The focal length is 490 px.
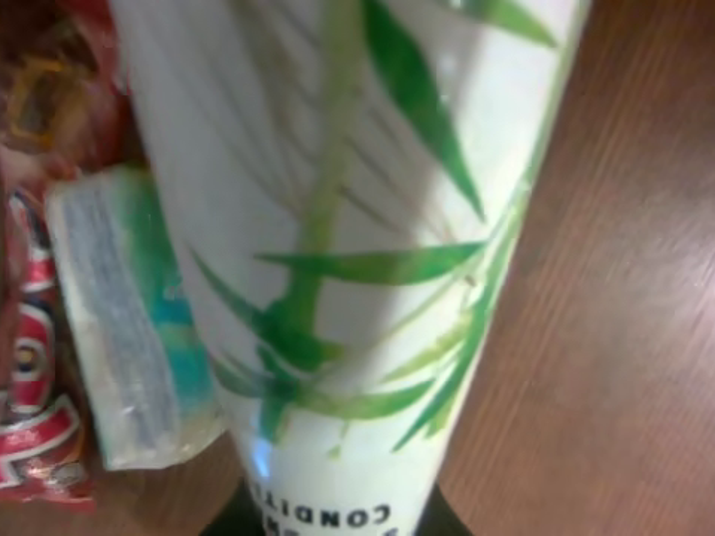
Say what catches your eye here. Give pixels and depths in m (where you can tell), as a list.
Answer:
- small pale green bar (127, 322): 0.119 m
- red snack wrapper (14, 417): 0.134 m
- white tube (341, 224)

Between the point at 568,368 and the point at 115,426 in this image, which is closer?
the point at 115,426

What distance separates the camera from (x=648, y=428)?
0.161 m

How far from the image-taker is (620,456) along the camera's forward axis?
0.531 feet

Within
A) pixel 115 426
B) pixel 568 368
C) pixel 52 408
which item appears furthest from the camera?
pixel 568 368

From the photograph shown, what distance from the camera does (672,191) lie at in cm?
15.5

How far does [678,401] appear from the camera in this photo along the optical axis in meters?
0.160

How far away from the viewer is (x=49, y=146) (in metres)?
0.137

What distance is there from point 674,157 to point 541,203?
0.140 ft

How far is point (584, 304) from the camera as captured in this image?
159 millimetres

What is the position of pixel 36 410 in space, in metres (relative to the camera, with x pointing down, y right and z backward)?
(0.042, -0.094, -0.136)

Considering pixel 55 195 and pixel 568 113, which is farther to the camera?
pixel 568 113

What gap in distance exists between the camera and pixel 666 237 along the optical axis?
156 mm

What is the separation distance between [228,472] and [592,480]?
12.3cm

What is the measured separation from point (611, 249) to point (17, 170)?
0.184 m

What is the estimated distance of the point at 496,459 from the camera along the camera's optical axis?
0.537 feet

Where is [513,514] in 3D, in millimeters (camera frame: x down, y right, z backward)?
(83, 52, -165)

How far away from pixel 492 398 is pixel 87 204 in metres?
0.135
